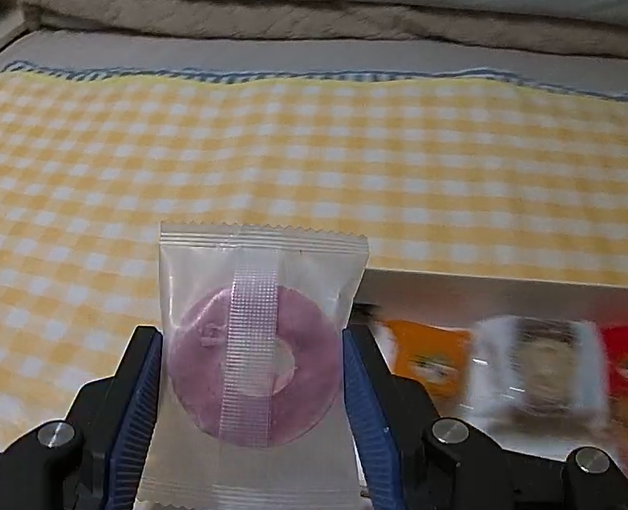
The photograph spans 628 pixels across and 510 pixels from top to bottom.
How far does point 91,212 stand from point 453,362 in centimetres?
36.0

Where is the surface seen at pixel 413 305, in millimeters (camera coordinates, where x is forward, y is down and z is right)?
(344, 35, 70)

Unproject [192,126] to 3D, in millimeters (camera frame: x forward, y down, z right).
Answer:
(543, -147, -138)

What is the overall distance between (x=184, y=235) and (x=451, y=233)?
0.331 metres

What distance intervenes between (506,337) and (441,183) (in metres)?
0.195

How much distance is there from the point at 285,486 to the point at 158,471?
0.097 ft

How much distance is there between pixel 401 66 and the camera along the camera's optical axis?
2.208 feet

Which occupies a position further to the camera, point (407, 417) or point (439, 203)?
point (439, 203)

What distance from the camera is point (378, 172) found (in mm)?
471

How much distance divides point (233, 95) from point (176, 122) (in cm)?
8.0

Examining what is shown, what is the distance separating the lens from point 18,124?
0.549m

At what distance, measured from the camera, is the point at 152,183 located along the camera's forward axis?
483 mm

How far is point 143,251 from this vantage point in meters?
0.421

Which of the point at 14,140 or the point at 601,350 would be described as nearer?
the point at 601,350

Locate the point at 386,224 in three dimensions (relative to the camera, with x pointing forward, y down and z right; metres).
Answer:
(0.427, -0.025, 0.063)

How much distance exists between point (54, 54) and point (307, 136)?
1.756ft

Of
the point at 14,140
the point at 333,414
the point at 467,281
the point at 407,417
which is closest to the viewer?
the point at 407,417

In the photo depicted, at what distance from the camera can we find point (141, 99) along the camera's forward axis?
0.587 m

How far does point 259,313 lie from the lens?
114mm

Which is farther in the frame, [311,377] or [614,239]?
[614,239]

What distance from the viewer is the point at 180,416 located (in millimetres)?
108

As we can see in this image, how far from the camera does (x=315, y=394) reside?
0.109 metres

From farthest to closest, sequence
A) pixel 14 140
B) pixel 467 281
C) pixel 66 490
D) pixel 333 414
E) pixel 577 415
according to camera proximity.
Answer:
pixel 14 140 > pixel 467 281 > pixel 577 415 > pixel 333 414 > pixel 66 490
